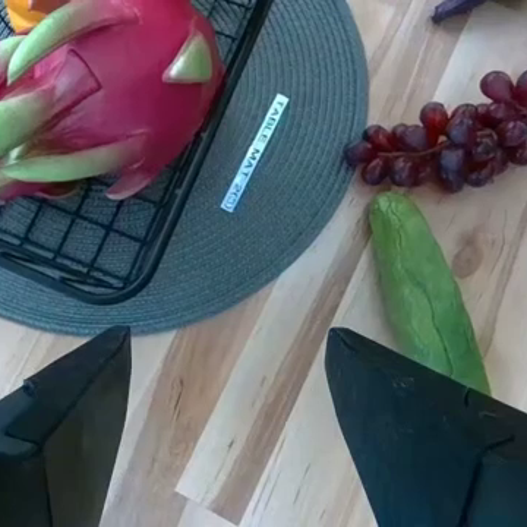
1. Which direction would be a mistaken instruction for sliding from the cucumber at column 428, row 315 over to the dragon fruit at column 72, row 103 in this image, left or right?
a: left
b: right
b
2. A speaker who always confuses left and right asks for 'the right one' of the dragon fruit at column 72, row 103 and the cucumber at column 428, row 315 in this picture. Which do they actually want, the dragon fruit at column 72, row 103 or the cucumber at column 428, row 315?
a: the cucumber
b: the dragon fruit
b
